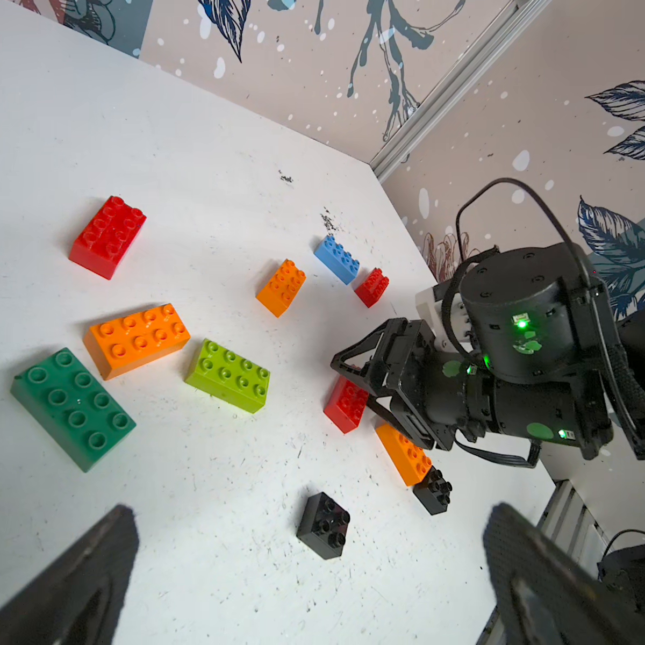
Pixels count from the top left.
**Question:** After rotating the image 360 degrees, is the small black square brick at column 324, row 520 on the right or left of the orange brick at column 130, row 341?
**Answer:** right

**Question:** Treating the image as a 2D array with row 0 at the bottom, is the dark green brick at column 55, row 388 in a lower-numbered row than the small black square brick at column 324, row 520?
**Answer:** no

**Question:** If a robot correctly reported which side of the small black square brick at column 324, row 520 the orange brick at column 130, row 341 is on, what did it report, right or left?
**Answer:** left

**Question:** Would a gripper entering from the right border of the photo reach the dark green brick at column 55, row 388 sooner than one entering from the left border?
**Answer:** no

